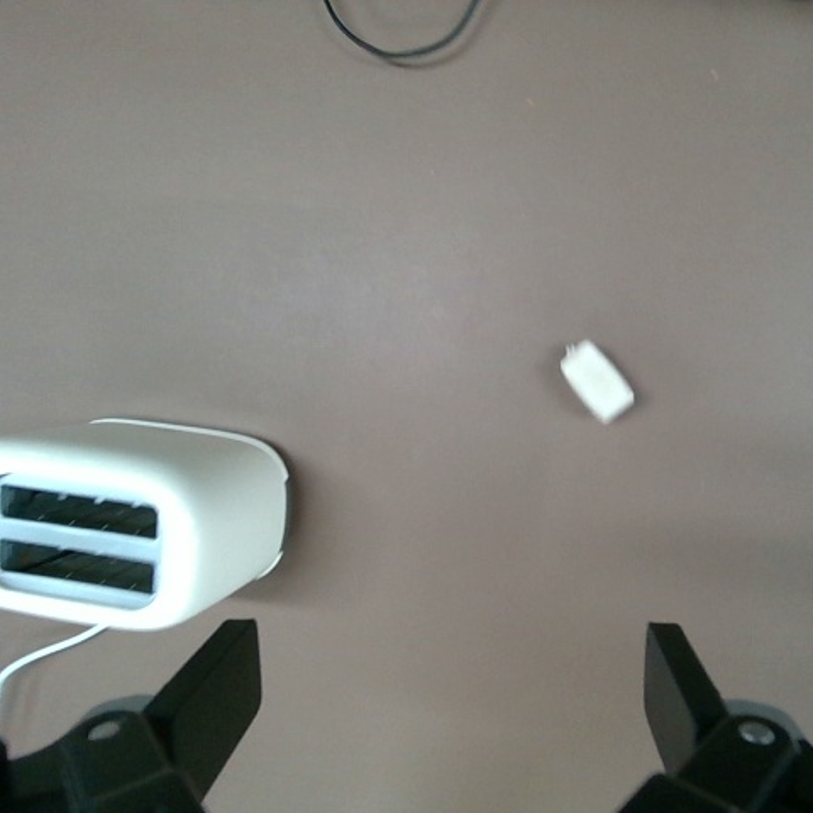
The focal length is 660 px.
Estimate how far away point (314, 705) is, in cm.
63.6
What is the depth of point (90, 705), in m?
0.670
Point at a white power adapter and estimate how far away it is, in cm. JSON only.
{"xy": [598, 381], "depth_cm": 55.5}
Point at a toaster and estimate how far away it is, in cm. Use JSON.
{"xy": [116, 525], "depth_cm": 49.8}
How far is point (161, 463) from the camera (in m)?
0.492
